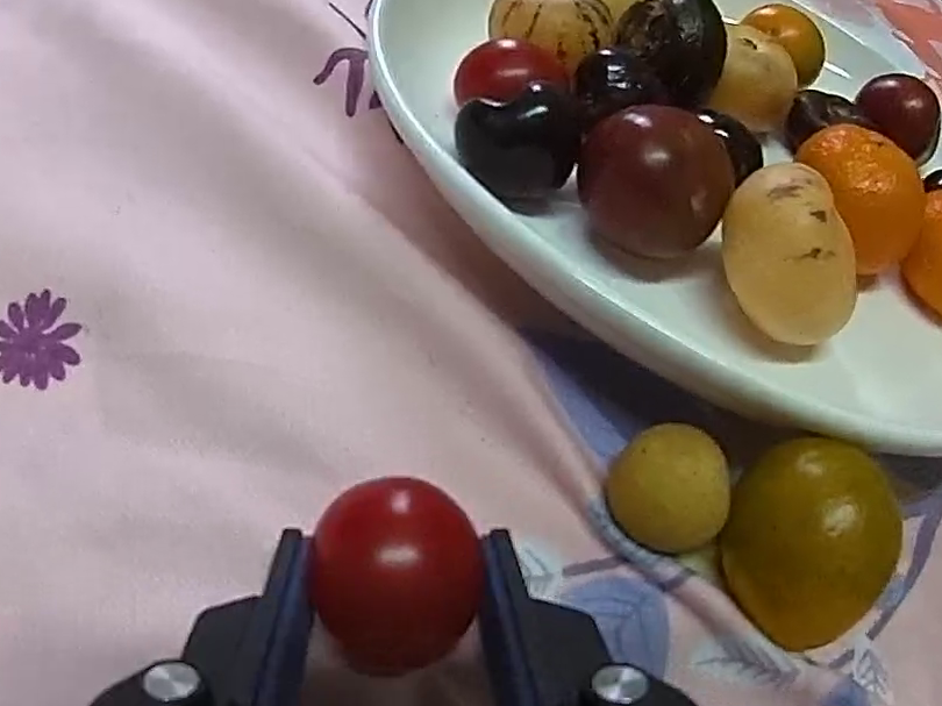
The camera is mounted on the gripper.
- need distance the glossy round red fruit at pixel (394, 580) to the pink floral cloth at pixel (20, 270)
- around 12.6 centimetres
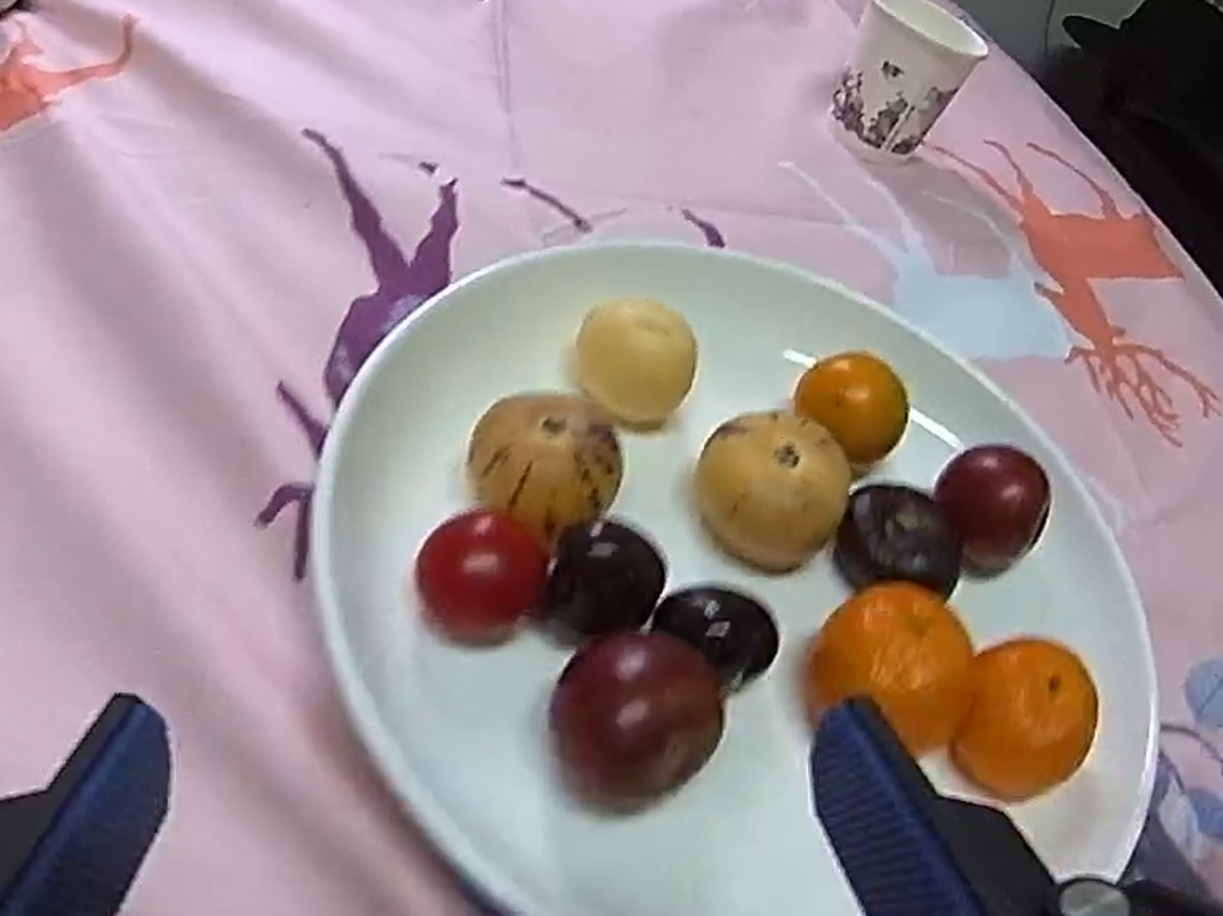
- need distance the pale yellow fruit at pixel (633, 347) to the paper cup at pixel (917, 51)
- around 27.9 centimetres
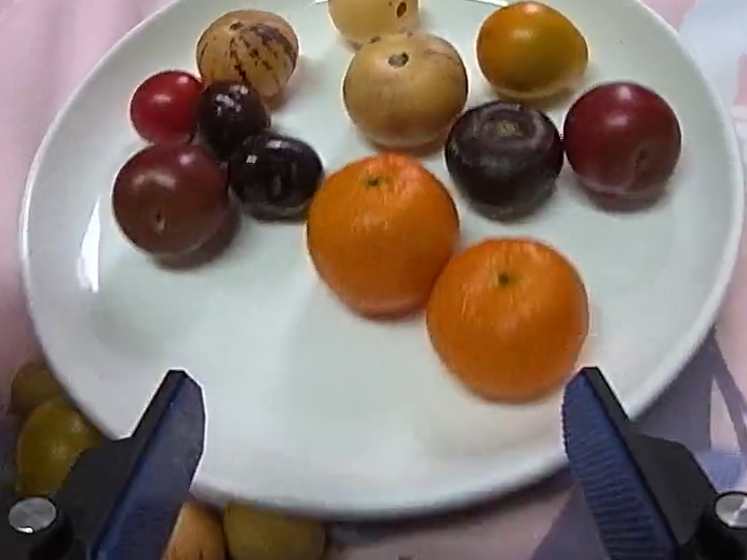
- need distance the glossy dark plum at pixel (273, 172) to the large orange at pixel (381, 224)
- around 5.3 centimetres
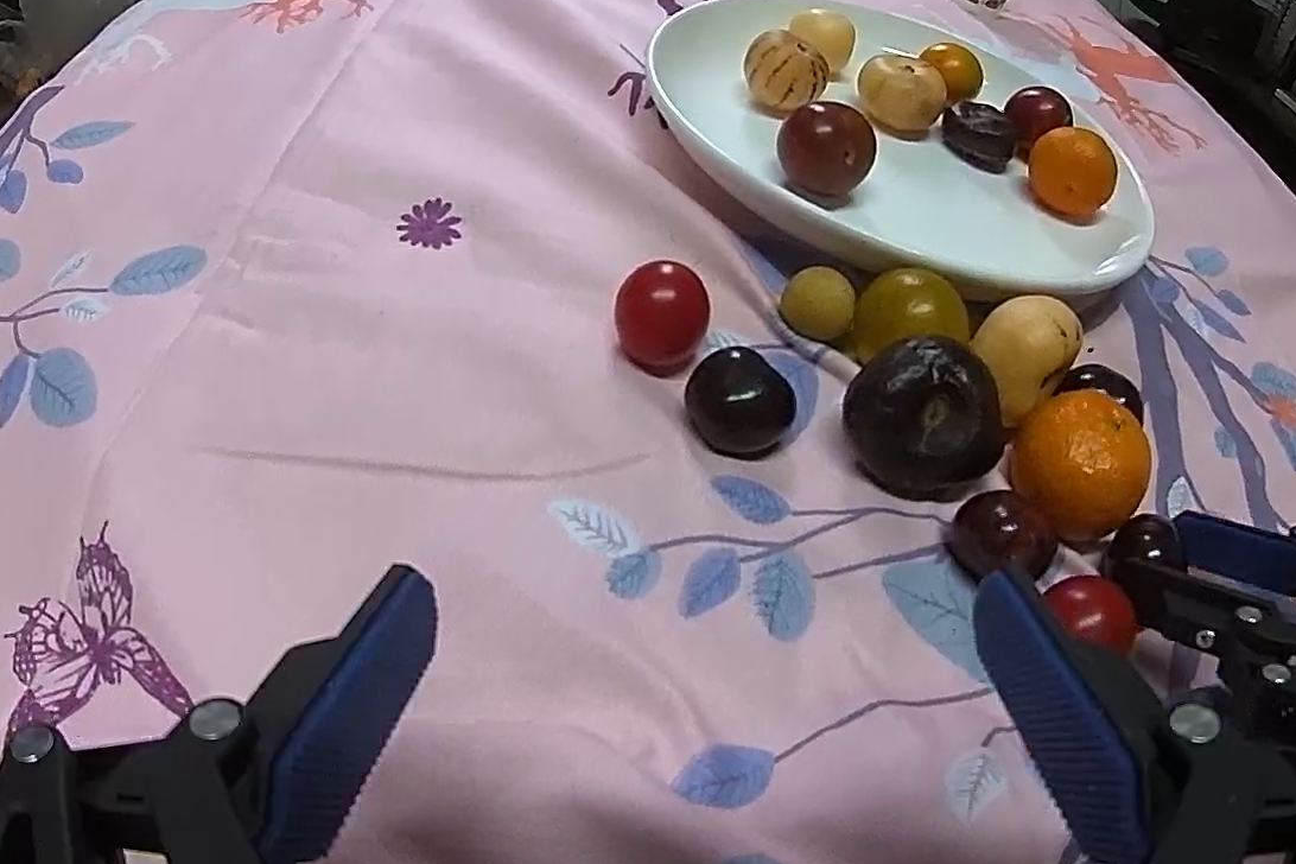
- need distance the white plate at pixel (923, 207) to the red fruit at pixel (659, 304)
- around 15.2 centimetres
